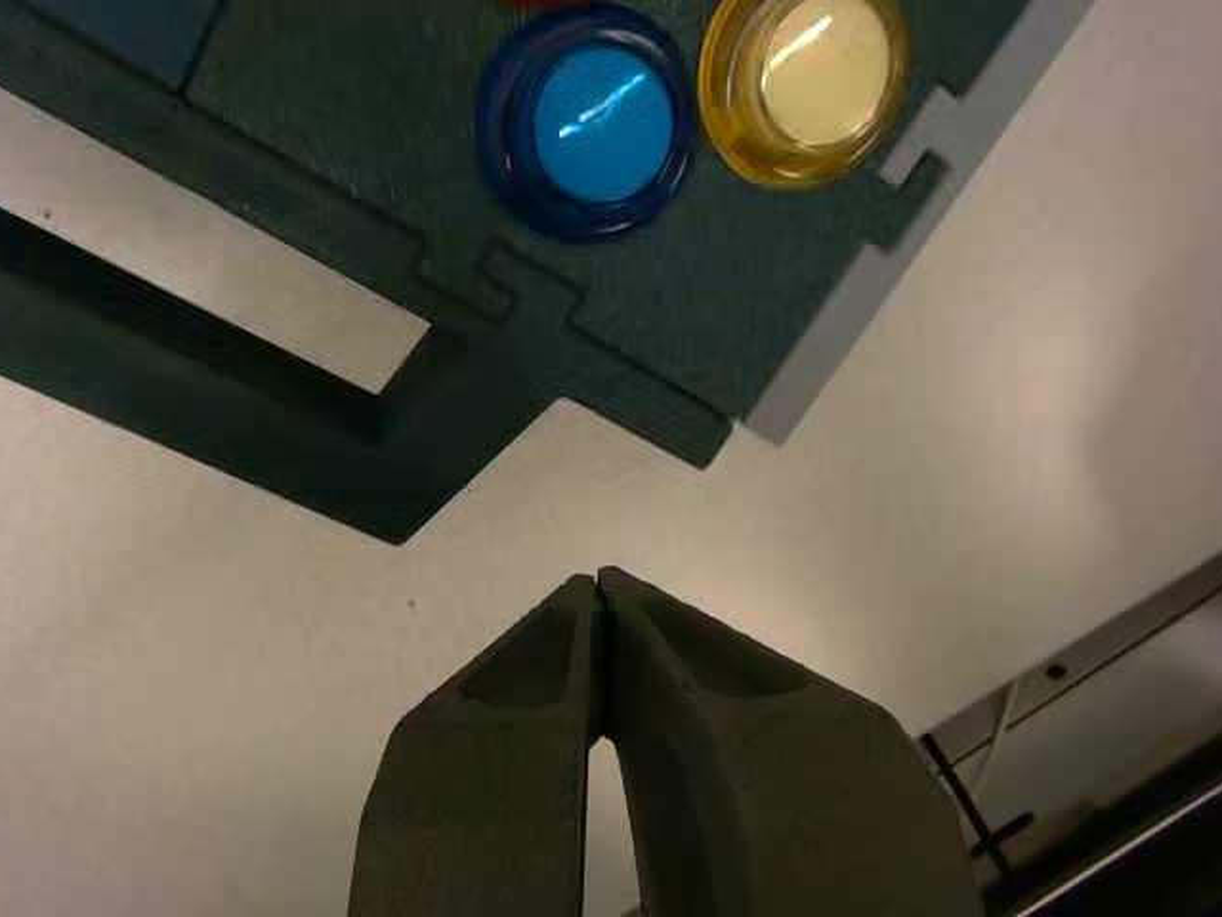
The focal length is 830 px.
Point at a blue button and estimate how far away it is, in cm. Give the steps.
Pixel: (602, 115)
Edges: (604, 48), (604, 201)
Size in the image = 201 − 48 = 153 px
Physical size ≈ 2.0 cm
Depth = focal length × physical size ÷ size in the image = 830 × 2.0 ÷ 153 = 10.8 cm
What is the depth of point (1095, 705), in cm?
44.2
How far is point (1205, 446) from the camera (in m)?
0.286
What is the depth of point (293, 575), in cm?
23.7
